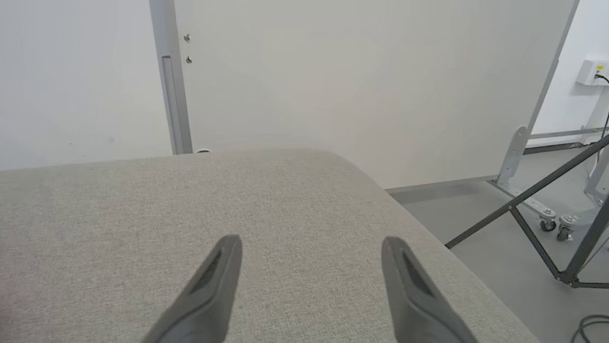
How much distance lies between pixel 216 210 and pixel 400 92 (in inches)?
26.62

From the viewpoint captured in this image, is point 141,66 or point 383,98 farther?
point 383,98

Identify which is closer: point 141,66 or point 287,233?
point 287,233

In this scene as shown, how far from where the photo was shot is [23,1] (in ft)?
1.661

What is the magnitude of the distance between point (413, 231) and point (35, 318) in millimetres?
334

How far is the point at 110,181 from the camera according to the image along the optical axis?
1.282 feet

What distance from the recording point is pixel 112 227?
1.041 ft

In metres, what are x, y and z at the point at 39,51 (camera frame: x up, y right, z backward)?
(0.183, -0.405, -0.543)

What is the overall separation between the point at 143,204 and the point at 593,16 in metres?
1.778

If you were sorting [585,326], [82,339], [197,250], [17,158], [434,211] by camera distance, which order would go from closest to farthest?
[82,339] → [197,250] → [17,158] → [585,326] → [434,211]

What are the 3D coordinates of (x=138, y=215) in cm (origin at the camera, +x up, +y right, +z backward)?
(-4.2, -15.7, -33.7)

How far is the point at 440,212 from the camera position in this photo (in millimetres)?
1197

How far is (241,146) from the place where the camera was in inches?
32.53

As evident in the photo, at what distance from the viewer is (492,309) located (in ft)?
0.976

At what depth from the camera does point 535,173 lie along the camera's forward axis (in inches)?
55.76

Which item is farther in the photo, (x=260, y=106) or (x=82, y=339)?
(x=260, y=106)

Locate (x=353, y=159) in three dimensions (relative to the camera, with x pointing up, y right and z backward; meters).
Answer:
(0.031, 0.132, -0.956)

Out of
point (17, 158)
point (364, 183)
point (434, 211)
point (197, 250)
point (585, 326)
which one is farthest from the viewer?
point (434, 211)

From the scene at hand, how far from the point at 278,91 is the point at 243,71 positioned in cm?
9.0

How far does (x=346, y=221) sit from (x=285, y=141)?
50.9 cm

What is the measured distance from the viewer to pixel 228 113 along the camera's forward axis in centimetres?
77.6

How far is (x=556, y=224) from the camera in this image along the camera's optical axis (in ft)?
3.797

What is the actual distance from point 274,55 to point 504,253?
82.4cm
